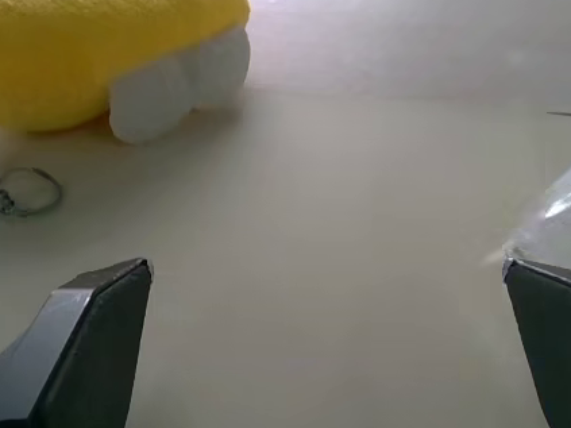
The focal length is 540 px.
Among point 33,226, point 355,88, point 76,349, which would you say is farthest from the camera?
point 355,88

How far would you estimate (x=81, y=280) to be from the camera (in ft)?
0.276

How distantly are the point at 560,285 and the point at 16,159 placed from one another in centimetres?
15.8

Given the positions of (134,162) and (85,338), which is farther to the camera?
(134,162)

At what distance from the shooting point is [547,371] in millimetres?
86

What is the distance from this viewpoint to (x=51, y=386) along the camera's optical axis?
0.202 feet

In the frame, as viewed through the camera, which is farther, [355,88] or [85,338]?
[355,88]

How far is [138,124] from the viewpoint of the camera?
0.564 feet

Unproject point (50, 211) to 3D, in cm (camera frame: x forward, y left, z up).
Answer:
(15.2, 6.8, 0.1)

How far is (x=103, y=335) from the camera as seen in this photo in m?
0.076

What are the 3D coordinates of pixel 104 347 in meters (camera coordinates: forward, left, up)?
(0.076, 0.026, -0.020)

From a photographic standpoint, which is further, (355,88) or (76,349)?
(355,88)

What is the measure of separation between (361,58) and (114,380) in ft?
0.573

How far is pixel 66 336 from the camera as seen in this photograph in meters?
0.068

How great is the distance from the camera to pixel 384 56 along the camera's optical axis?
22.1 cm

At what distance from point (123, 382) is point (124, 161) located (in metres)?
0.100

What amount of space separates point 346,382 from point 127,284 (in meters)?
0.049

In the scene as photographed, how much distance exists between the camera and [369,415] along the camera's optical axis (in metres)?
0.101

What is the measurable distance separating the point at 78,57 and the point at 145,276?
9.5 cm

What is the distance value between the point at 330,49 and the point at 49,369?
0.190 meters

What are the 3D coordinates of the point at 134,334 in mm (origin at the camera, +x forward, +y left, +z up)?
(88, 26, -20)

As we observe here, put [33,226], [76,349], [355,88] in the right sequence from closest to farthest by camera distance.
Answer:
[76,349], [33,226], [355,88]

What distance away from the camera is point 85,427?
6.8cm
